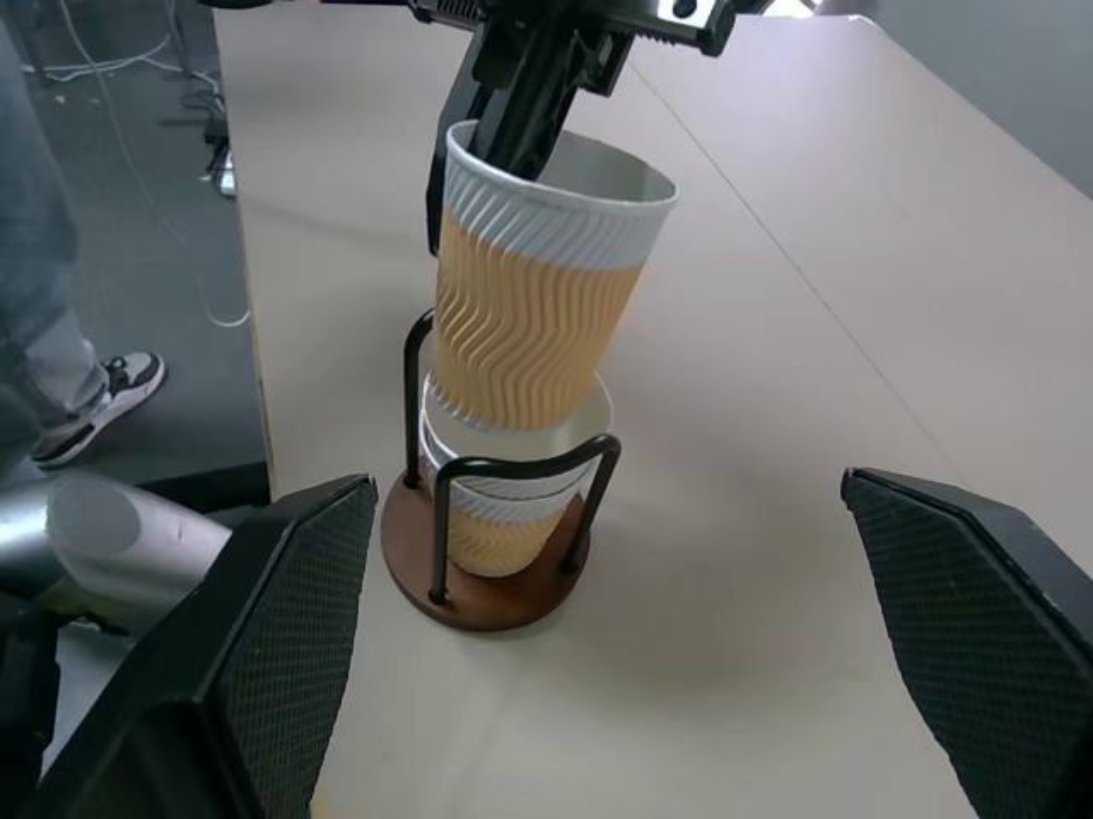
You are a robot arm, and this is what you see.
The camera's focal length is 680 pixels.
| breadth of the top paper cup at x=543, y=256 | 2.3 inches |
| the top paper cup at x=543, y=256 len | 3.9 inches |
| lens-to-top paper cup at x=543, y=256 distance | 7.2 inches |
